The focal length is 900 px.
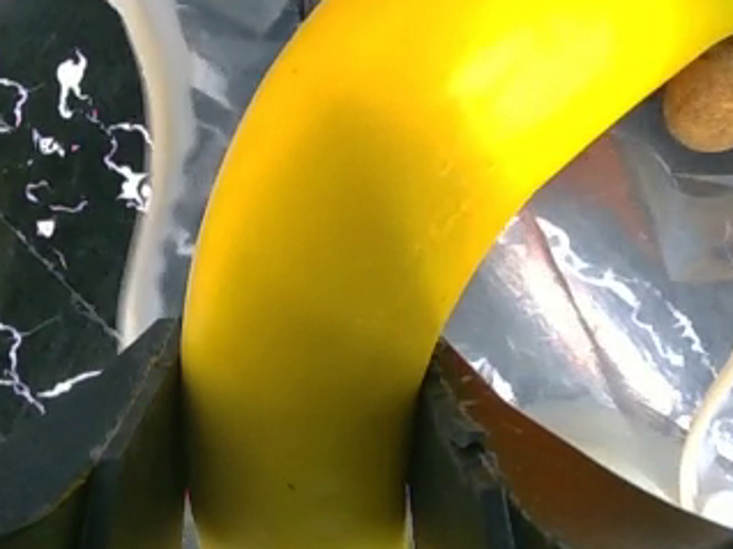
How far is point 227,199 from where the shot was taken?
111 mm

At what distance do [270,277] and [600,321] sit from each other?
0.234m

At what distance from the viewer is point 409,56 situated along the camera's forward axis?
100mm

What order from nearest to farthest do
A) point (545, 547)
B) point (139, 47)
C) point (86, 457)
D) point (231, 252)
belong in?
point (545, 547), point (86, 457), point (231, 252), point (139, 47)

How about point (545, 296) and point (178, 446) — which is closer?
point (178, 446)

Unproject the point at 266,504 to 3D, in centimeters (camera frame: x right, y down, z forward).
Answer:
(-1.4, 3.1, 12.4)

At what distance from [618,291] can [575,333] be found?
0.021 metres

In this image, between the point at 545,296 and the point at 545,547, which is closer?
the point at 545,547

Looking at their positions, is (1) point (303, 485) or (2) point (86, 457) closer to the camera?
(2) point (86, 457)

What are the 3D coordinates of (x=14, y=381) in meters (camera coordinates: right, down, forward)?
(-0.130, 0.040, 0.328)

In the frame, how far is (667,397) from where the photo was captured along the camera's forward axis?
32.5 centimetres

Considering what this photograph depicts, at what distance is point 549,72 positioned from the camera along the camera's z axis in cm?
10.1

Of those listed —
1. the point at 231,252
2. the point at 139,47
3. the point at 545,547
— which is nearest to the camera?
the point at 545,547

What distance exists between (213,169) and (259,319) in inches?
8.49

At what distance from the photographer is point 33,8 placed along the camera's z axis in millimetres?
313

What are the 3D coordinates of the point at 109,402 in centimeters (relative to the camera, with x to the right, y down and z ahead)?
(-3.0, 1.5, 10.5)

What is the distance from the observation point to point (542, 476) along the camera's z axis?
0.288 feet

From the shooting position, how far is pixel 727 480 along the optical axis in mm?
329

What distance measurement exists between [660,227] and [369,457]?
0.739 feet

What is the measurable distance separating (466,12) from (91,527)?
65 millimetres

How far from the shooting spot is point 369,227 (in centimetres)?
10.5

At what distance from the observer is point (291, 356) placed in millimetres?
112

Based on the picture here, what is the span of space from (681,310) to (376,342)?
23.6 cm
